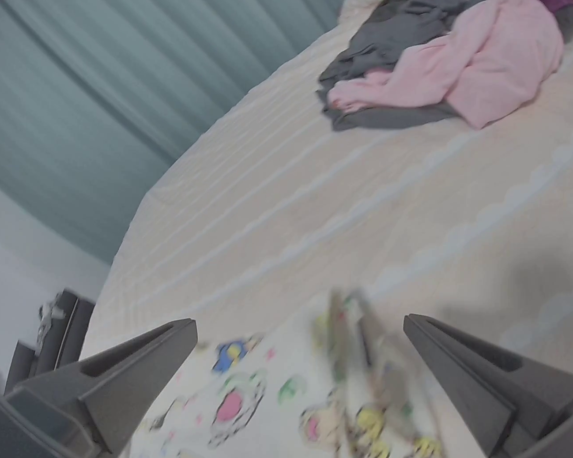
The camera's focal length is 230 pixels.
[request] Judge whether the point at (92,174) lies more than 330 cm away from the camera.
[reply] no
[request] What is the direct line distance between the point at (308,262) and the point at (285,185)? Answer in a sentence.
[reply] It comes to 13.8 cm.
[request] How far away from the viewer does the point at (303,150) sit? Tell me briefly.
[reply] Close to 33.7 cm.
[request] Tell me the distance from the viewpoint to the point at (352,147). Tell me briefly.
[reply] Somewhere near 26.8 cm.
